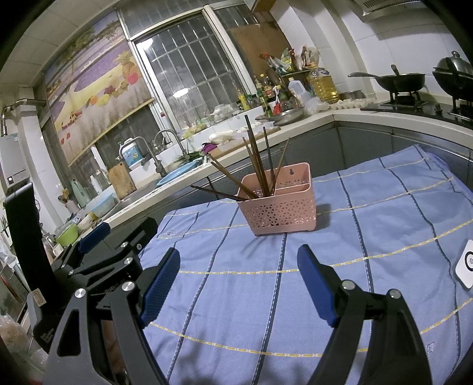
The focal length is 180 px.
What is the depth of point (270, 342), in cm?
21.3
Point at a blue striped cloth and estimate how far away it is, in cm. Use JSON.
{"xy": [239, 318], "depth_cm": 26.7}
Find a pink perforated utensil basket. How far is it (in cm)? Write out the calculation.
Position in the image: (286, 211)
Opposite edges: (239, 208), (314, 195)
Size in pixels = sqrt((314 - 239)**2 + (208 - 195)**2) = 76 px
Real size ~ 15.9 cm
Distance = focal length * real size / size in pixels = 180 * 15.9 / 76 = 37.7 cm
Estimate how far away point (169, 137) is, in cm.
127.1
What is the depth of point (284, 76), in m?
1.015
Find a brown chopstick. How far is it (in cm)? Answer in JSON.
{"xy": [244, 199], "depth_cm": 38.7}
